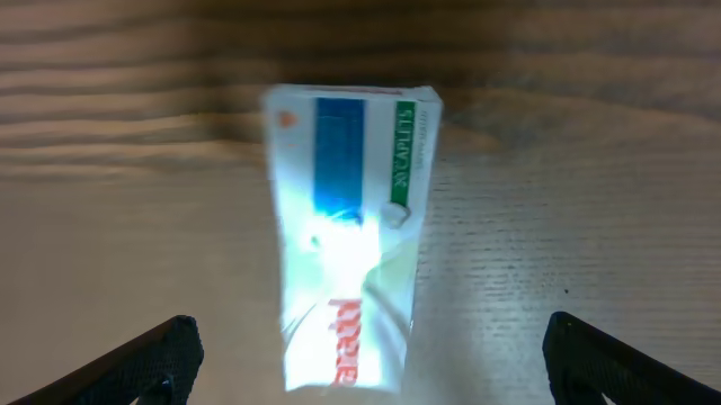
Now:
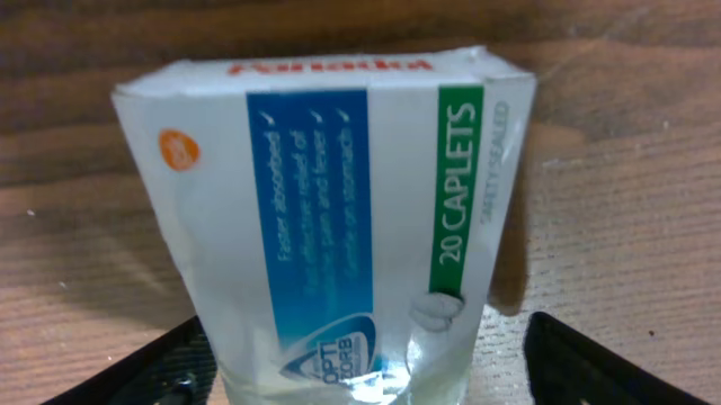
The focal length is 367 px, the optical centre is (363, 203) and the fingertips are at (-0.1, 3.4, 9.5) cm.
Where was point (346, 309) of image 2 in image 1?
[348, 204]
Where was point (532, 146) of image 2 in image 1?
[471, 146]
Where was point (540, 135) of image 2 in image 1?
[474, 140]
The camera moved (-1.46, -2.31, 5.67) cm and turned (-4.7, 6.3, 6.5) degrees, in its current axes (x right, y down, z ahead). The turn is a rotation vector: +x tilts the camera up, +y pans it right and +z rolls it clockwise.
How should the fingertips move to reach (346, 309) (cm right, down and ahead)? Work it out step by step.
Match in image 1: (348, 204)
Lens distortion: small
Without the rotation = (348, 204) rotated by (4.7, -6.3, -6.5) degrees = (306, 178)
Parallax in y = 178 - 309 = -131 px
Pixels from centre = 178 - 203 = -25 px
Depth = (focal length × move down - pixels from centre × move ahead) / parallax = (367 × (-2.31) - (-25) × 5.67) / (-131) = (-847.77 - (-141.75)) / (-131) = -706.02 / (-131) = 5.4 cm
Right of the camera = (x - centre x) × depth / focal length = (346 - 363) × 5.4 / 367 = -0.3 cm
Down from the camera = (y - centre y) × depth / focal length = (309 - 203) × 5.4 / 367 = 1.6 cm
Offset = (right, down, depth) - fingertips = (-0.3, 1.6, 5.4) - (-0.1, 3.4, 9.5) = (-0.2, -1.8, -4.1) cm
Is that point where the fingertips would close? no
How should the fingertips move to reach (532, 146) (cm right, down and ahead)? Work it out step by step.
Match in image 1: (471, 146)
Lens distortion: small
Without the rotation = (471, 146) rotated by (4.7, -6.3, -6.5) degrees = (421, 107)
Parallax in x = 421 - 532 = -111 px
Pixels from centre = 421 - 363 = 58 px
Depth = (focal length × move right - pixels from centre × move ahead) / parallax = (367 × (-1.46) - 58 × 5.67) / (-111) = (-535.82 - 328.86) / (-111) = -864.68 / (-111) = 7.8 cm
Right of the camera = (x - centre x) × depth / focal length = (532 - 363) × 7.8 / 367 = 3.6 cm
Down from the camera = (y - centre y) × depth / focal length = (146 - 203) × 7.8 / 367 = -1.2 cm
Offset = (right, down, depth) - fingertips = (3.6, -1.2, 7.8) - (-0.1, 3.4, 9.5) = (3.7, -4.6, -1.7) cm
Is that point where the fingertips would close? no
